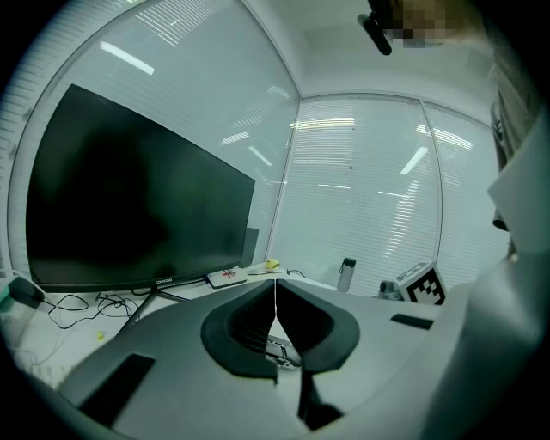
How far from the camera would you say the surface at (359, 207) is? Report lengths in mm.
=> Around 748 millimetres
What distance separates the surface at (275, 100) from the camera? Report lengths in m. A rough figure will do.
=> Around 0.73 metres
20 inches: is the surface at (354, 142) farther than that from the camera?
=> Yes
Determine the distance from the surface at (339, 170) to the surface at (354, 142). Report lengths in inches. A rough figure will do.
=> Around 10 inches
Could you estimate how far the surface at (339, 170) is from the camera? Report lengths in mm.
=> Around 829 millimetres
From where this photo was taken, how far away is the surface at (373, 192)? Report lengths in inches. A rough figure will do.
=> Around 28 inches
